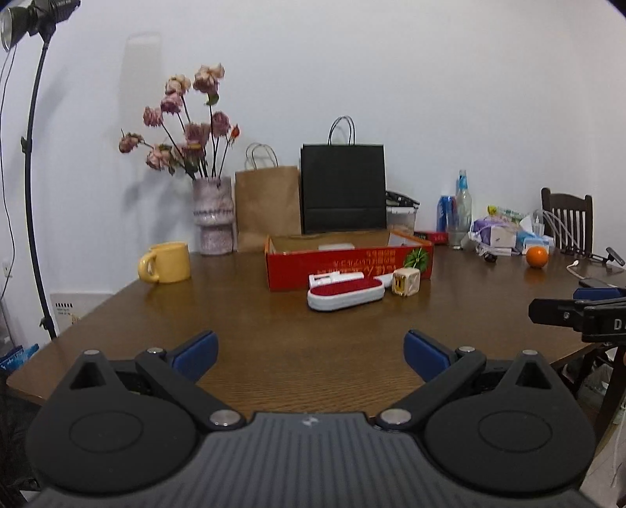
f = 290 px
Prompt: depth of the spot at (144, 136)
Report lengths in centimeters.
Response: ~85.7 cm

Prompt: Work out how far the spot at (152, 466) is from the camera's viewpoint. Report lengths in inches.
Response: ~1.5 in

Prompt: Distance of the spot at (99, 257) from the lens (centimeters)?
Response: ~93.9 cm

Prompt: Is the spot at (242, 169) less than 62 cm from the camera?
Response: no

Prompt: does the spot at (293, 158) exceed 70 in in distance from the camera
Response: no

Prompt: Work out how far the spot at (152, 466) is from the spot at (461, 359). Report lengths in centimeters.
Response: ~9.3 cm

